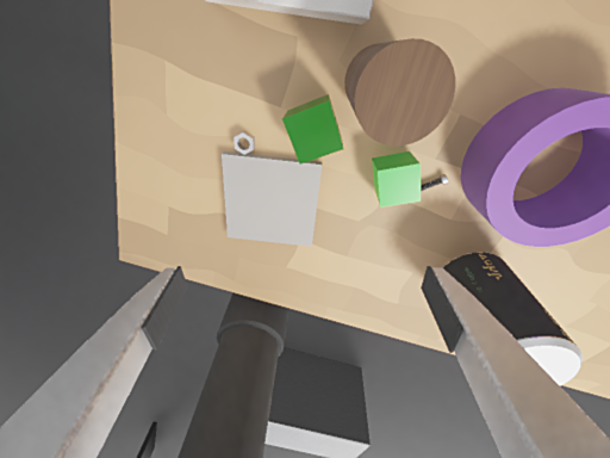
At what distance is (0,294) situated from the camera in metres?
1.691

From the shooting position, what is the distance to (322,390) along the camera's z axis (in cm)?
164.5

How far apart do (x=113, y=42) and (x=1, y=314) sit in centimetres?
250.0

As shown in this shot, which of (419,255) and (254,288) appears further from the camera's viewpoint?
(254,288)

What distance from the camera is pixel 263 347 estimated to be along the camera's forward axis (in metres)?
0.332

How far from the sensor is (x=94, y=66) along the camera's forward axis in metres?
0.993

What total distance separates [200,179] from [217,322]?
1.627 m

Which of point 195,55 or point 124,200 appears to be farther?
point 124,200

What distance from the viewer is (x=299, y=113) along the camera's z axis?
0.645 ft

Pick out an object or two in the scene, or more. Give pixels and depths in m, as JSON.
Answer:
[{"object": "can", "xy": [517, 311], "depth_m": 0.222}, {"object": "nut", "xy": [240, 146], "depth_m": 0.243}, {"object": "cube", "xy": [313, 129], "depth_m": 0.202}, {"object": "bolt", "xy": [435, 183], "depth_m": 0.248}, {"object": "tile", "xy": [271, 198], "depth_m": 0.264}, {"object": "cylinder", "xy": [400, 90], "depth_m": 0.137}]

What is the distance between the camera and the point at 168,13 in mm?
200

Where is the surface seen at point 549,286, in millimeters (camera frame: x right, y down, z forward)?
(272, 64, 311)

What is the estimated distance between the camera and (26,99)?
1.070 metres

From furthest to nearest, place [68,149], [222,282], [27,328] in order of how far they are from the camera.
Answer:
1. [27,328]
2. [68,149]
3. [222,282]

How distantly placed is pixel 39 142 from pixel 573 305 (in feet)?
5.576

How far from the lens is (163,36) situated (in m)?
0.207

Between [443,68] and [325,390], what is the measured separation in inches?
72.34

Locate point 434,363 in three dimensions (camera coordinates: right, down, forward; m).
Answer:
(0.827, 0.858, 1.788)
